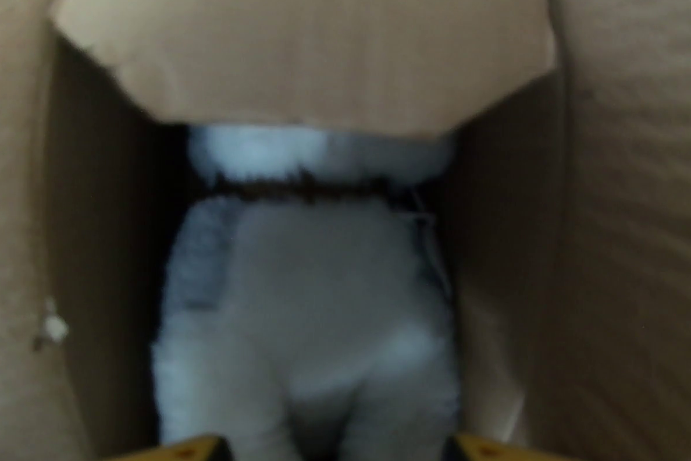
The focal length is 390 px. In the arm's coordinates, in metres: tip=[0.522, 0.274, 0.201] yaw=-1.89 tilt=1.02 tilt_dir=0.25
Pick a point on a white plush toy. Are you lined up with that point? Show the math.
White plush toy: pixel (313, 314)
Going straight down, the gripper lands at: (429, 439)
Gap right in the picture ≈ -0.020 m
Gap up in the picture ≈ 0.043 m
Picture right, in the arm's axes = (cos(yaw), sin(yaw)) = (cos(-1.89), sin(-1.89)) = (-0.314, -0.949)
Picture up, in the arm's axes = (-sin(yaw), cos(yaw)) = (0.949, -0.314)
Move = gap right × picture right + gap up × picture up = -0.020 × (-0.314, -0.949) + 0.043 × (0.949, -0.314) = (0.047, 0.005) m
New position = tip + move = (0.522, 0.274) + (0.047, 0.005) = (0.569, 0.279) m
Distance to move = √(0.047² + 0.005²) = 0.047 m
Lined up (within 0.02 m)? 0.047 ≥ 0.02, so no
